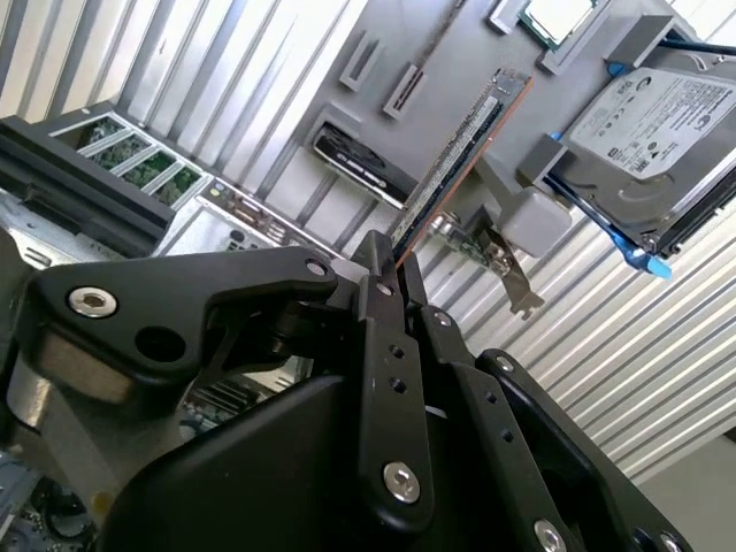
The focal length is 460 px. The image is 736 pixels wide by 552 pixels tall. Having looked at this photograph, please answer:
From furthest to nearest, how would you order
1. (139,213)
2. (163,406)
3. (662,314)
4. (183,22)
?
(662,314) → (183,22) → (139,213) → (163,406)

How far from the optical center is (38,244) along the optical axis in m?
0.21

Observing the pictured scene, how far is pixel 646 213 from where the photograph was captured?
0.23 m

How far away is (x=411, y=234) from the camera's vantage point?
0.459ft

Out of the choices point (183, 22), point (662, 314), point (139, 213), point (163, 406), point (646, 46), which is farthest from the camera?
point (662, 314)

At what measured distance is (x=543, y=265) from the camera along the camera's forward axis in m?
0.41

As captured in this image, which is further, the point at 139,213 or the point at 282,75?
the point at 282,75

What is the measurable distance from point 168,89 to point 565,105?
29.2 centimetres

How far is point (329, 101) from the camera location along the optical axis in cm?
33.1

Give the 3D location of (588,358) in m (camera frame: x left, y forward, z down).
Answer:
(-0.225, 0.460, 0.084)

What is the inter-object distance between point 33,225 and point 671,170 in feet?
1.04

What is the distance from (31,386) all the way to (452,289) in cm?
37.5

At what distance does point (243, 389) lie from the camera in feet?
1.48

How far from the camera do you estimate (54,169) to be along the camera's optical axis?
0.22m

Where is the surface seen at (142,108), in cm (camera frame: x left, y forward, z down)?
(16.8, 33.8, -12.5)

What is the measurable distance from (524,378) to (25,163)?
24.4cm

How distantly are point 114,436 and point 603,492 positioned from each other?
0.273ft

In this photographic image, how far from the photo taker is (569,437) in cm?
9.7

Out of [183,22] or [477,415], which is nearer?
[477,415]

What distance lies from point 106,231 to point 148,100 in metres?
0.16

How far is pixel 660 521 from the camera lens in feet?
0.27

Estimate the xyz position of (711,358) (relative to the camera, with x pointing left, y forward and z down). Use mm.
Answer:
(-354, 462, 85)
